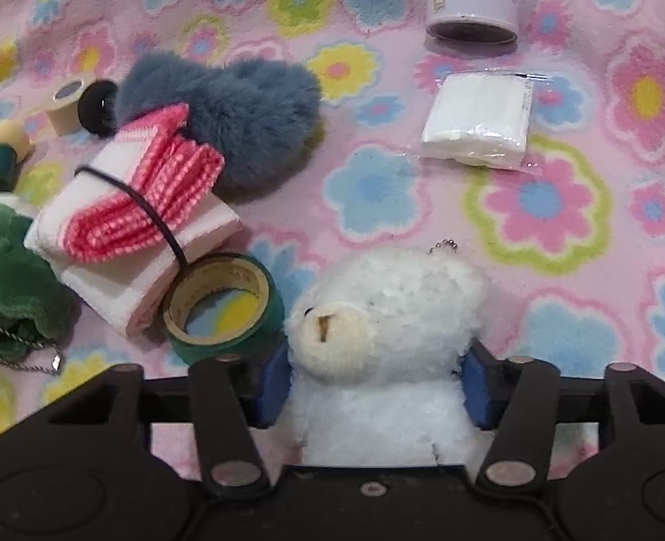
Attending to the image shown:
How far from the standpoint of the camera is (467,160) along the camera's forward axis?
21.0cm

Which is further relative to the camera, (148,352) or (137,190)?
(148,352)

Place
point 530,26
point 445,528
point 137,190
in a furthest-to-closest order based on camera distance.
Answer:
point 530,26
point 137,190
point 445,528

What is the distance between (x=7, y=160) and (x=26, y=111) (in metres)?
0.09

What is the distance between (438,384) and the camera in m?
0.12

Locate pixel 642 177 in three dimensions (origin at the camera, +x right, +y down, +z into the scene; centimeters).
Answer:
(14.7, -4.2, 18.5)

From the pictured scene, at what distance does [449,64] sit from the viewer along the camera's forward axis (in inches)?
10.68

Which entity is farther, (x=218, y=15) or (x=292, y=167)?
(x=218, y=15)

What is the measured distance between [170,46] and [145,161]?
226 mm

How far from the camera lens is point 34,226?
0.538 feet

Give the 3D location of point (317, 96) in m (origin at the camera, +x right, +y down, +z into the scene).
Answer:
(-0.009, -0.087, 0.225)

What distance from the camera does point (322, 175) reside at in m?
0.23

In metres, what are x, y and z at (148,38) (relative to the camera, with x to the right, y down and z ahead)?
(-0.155, -0.184, 0.330)

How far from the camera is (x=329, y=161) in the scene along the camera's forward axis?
9.18 inches

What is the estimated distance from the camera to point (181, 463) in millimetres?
145

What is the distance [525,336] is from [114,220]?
150 mm

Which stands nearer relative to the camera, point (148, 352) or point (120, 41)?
point (148, 352)

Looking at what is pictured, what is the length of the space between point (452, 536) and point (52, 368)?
0.19 metres

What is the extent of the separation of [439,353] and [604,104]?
0.619 feet

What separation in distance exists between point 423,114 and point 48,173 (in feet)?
0.82

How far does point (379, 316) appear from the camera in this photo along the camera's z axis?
4.72 inches

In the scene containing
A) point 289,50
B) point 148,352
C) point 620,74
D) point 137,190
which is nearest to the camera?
point 137,190

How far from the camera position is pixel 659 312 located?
150mm
